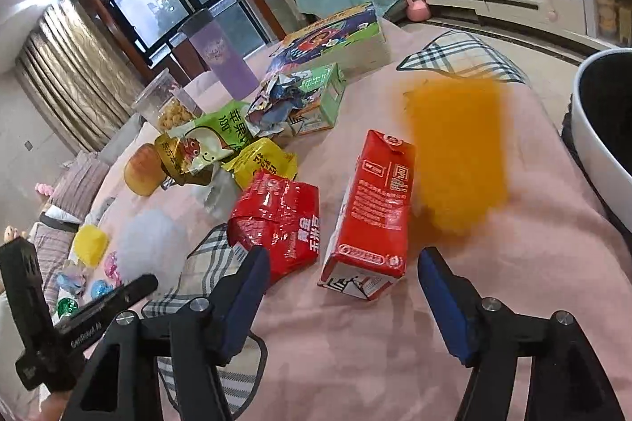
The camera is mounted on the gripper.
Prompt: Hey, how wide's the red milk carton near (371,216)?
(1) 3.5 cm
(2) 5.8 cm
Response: (1) 3.5 cm

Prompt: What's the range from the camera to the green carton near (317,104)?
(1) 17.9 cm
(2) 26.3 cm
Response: (2) 26.3 cm

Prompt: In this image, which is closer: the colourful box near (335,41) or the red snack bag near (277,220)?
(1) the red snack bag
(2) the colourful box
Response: (1) the red snack bag

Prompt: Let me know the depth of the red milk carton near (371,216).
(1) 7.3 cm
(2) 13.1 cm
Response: (2) 13.1 cm

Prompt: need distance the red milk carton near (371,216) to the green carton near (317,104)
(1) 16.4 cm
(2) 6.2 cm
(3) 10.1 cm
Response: (1) 16.4 cm

